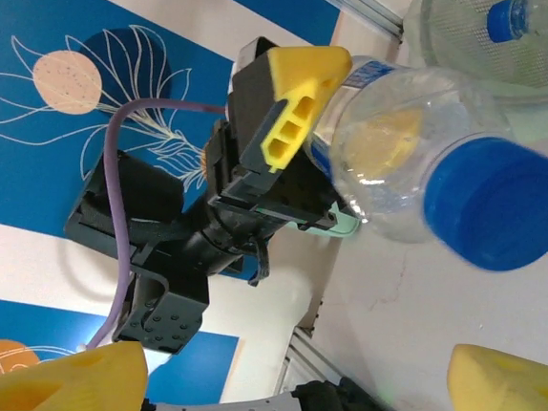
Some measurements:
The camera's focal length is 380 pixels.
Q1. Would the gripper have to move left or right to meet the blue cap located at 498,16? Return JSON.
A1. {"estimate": "right"}

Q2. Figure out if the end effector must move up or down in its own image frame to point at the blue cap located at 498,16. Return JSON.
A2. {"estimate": "up"}

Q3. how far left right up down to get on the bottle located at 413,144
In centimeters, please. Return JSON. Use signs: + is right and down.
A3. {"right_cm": 3.9, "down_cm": -4.0}

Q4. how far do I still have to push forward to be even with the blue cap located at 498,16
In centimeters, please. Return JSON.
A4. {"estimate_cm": 27.5}

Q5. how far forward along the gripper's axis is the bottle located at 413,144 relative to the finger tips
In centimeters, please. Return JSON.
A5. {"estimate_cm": 5.6}

